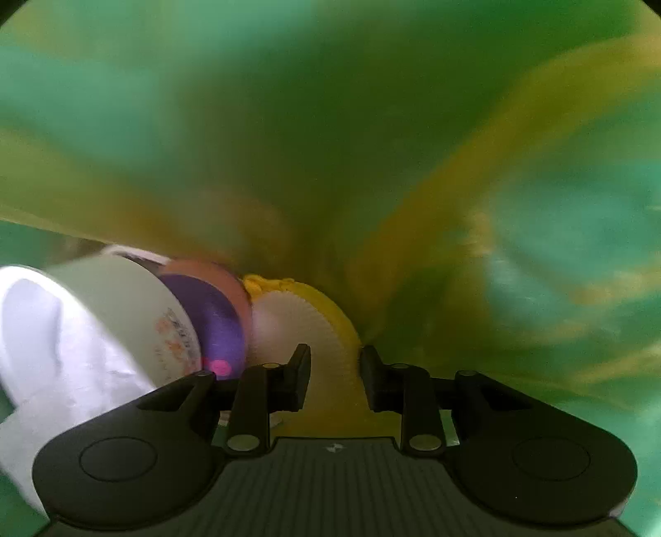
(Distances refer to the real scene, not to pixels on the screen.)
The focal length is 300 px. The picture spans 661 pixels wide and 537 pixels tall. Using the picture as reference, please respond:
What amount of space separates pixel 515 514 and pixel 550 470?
0.014 m

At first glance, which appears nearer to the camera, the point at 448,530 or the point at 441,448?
the point at 448,530

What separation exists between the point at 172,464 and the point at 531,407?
82 millimetres

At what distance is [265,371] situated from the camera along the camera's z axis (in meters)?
0.094

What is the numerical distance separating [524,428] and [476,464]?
0.058 ft

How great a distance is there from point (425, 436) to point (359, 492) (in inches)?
0.84

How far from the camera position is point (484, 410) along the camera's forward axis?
0.064m

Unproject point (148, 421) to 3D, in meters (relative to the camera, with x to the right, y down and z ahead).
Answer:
(-0.042, 0.032, 0.055)

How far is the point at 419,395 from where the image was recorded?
78 millimetres

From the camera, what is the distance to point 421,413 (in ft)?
0.222

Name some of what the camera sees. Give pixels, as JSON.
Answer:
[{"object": "white paper cup", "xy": [124, 306]}, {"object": "crumpled white tissue", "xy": [98, 368]}]

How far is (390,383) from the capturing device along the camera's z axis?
3.71 inches

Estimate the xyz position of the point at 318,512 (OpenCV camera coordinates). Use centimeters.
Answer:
(-0.3, 3.8, 3.9)

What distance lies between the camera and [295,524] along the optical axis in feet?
0.119

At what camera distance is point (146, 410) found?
58 mm

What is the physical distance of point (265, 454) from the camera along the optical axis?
53mm
